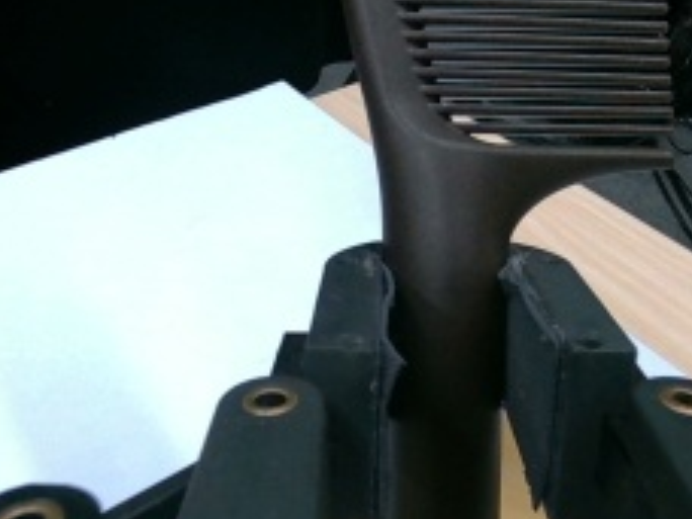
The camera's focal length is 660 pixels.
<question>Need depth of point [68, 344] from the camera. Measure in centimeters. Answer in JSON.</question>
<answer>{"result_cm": 28.7}</answer>
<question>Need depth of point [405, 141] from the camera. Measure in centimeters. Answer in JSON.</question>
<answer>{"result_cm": 9.3}</answer>
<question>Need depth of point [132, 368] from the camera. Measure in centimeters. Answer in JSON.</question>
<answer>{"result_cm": 27.6}</answer>
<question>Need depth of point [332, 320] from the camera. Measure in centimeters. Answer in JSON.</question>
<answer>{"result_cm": 8.2}</answer>
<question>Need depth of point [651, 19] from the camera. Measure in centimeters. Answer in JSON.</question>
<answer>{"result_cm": 9.5}</answer>
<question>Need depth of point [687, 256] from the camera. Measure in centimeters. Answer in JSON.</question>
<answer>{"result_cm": 34.8}</answer>
